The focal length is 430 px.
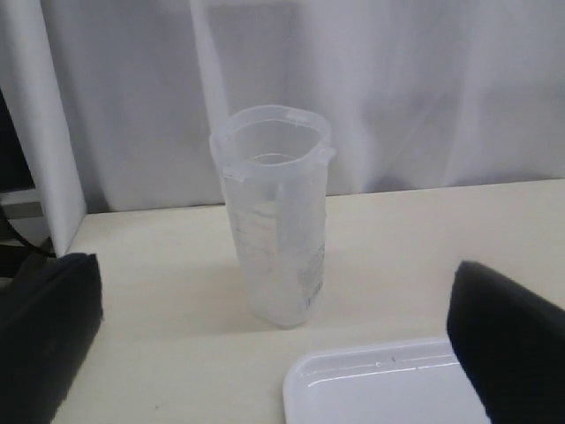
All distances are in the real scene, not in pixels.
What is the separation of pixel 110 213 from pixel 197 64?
217 mm

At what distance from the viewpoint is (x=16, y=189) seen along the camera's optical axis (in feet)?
1.853

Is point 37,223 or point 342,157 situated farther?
point 37,223

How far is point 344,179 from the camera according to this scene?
0.498 metres

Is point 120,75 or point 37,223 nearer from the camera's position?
point 120,75

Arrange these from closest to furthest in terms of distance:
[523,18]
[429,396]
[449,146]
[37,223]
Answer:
[429,396], [523,18], [449,146], [37,223]

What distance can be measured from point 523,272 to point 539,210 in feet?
0.334

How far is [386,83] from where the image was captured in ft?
1.420

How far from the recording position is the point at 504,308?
3.79 inches

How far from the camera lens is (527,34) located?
0.415m

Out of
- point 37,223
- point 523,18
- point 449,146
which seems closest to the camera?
point 523,18

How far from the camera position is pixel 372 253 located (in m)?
0.432

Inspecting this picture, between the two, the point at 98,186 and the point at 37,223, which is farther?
the point at 37,223

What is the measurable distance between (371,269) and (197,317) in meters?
0.166

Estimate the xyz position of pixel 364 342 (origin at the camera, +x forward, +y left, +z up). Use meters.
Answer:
(0.353, -0.067, -0.121)

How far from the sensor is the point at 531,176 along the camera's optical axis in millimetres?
511

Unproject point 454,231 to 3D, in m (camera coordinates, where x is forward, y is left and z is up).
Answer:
(0.449, -0.178, -0.041)

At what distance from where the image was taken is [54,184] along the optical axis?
42.9cm

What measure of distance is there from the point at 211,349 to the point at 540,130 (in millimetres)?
407

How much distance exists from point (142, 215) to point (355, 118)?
26.4cm

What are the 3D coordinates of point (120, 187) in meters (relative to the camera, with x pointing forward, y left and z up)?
(0.490, 0.180, 0.005)

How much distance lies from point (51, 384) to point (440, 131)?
0.445m

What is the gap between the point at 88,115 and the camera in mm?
433
